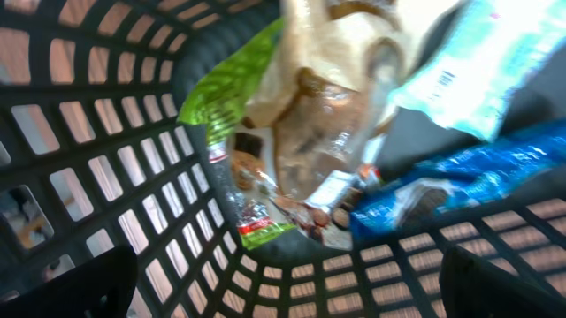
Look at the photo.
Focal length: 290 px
1. What would the camera-frame (x right, y down, z forward) coordinates of the packet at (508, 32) be, in inches, if you shifted the origin to the gripper's fingertips?
(6.1, -4.8, 4.0)
